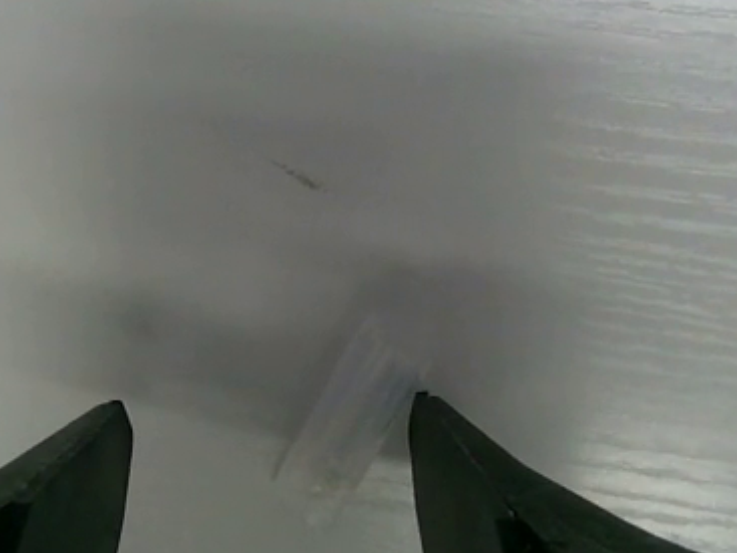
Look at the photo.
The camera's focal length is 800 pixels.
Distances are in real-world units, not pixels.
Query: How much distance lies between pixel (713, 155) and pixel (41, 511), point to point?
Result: ~11.1 centimetres
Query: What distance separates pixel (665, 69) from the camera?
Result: ~12.7 centimetres
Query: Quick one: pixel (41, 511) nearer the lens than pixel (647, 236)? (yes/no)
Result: Yes
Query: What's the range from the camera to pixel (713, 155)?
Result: ~12.9 centimetres
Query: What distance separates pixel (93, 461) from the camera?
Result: ~11.6 centimetres
